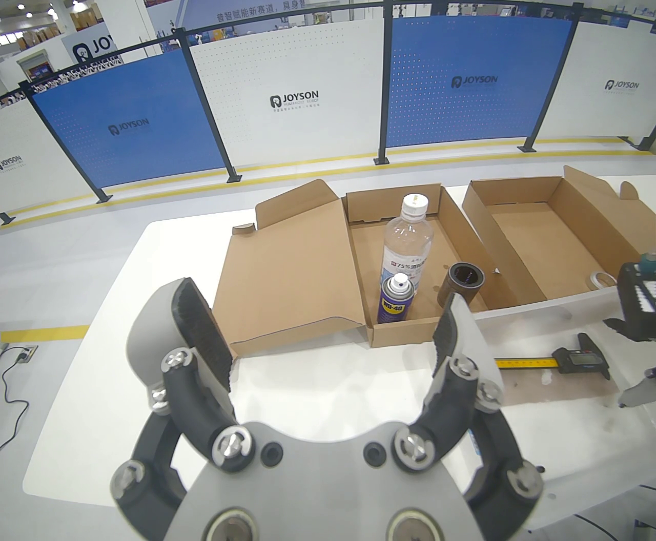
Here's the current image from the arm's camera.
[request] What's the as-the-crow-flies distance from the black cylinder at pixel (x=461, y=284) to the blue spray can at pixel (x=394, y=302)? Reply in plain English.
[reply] About 11 cm apart.
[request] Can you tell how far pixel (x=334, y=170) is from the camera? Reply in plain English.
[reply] Roughly 233 cm from the viewpoint.
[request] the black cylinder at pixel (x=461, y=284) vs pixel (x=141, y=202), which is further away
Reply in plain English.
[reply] My answer is pixel (x=141, y=202).
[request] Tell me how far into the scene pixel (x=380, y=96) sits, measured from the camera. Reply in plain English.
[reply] The camera is 202 cm from pixel (x=380, y=96).
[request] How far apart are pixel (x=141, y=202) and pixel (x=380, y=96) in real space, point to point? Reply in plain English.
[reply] Roughly 243 cm in a straight line.
